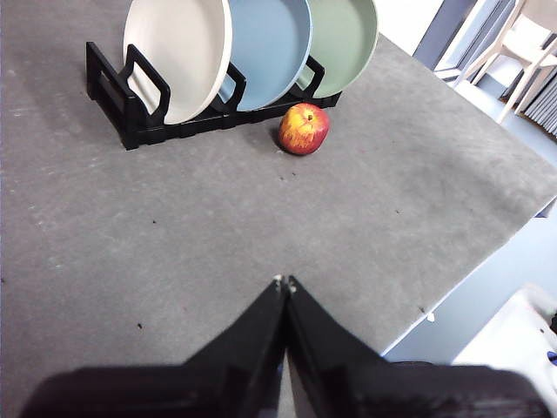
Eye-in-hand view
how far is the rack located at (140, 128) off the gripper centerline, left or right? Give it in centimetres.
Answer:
18 cm left
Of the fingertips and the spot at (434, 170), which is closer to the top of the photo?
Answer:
the spot at (434, 170)
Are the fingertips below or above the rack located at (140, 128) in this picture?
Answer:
below
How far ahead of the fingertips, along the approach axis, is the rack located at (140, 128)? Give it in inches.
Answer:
15 in
